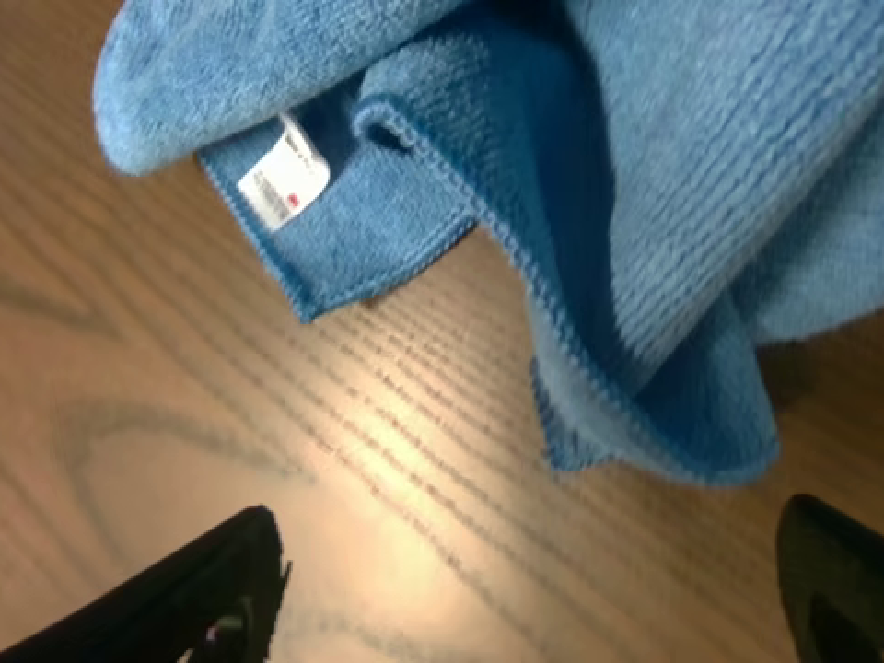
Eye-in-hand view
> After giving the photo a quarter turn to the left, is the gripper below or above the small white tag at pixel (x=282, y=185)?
above
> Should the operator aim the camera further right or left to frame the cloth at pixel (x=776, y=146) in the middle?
right
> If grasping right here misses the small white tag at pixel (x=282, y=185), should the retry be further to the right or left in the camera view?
left
